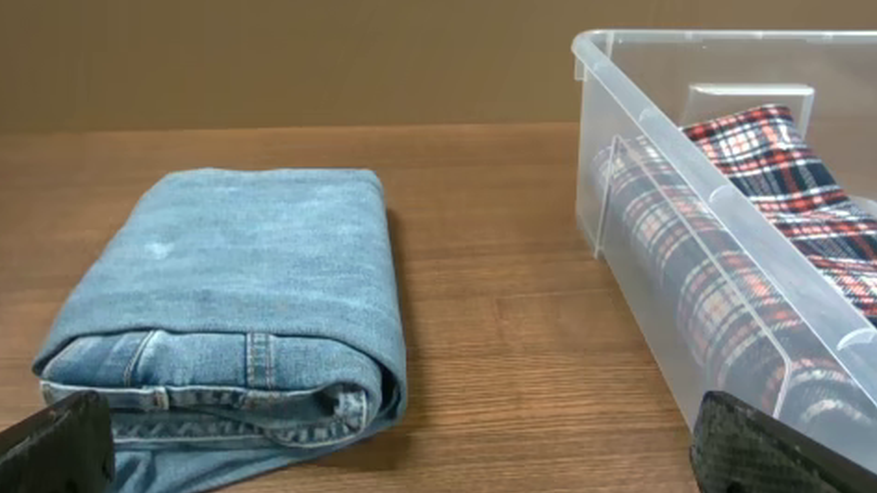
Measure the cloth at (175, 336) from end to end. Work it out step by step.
Physical size ~ 17.7 cm
Edges: (40, 376), (392, 272)
Apparent size = sqrt((392 - 40)**2 + (376 - 272)**2) = 367 px
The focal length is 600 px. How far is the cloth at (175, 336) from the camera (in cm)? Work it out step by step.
Depth = focal length * physical size / apparent size = 600 * 17.7 / 367 = 28.9 cm
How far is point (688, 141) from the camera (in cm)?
26.9
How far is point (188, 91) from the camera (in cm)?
59.5
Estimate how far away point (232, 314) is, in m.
0.292
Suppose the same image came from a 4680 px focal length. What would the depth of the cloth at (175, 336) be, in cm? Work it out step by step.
Depth = focal length * physical size / apparent size = 4680 * 17.7 / 367 = 225.7 cm
